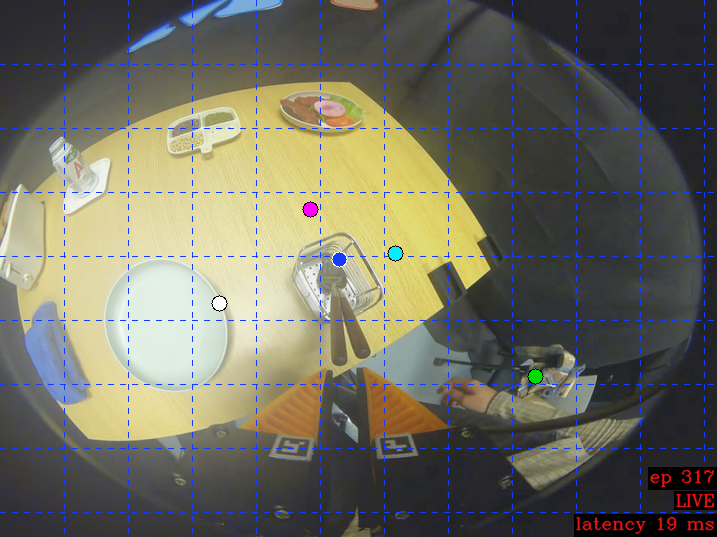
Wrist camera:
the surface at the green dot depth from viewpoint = 79 centimeters.
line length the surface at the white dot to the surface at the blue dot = 19 centimeters.
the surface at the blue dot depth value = 36 centimeters.
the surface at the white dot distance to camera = 28 centimeters.
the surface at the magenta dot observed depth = 40 centimeters.
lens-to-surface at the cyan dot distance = 42 centimeters.
